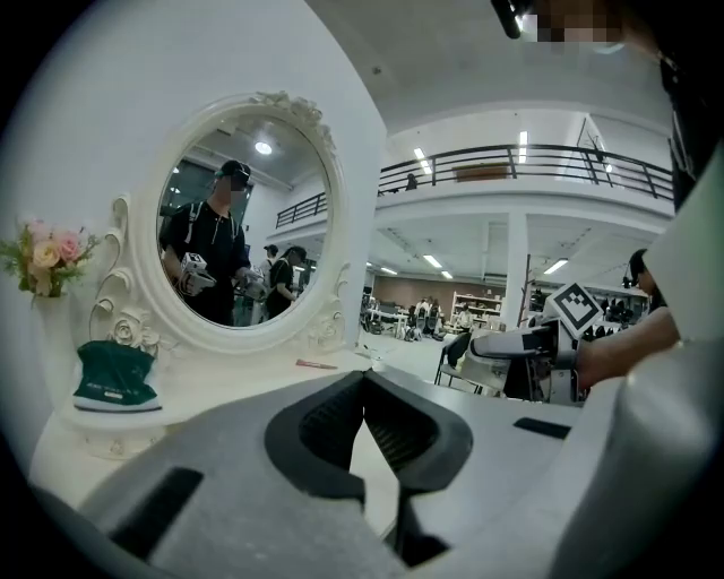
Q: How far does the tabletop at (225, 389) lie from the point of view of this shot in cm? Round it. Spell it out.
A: twenty-six centimetres
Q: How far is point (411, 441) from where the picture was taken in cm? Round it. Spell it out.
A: six centimetres
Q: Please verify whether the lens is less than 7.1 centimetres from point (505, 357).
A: nope
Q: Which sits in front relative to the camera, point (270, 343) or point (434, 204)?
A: point (270, 343)
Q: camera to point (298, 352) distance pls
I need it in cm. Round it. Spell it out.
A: forty-six centimetres
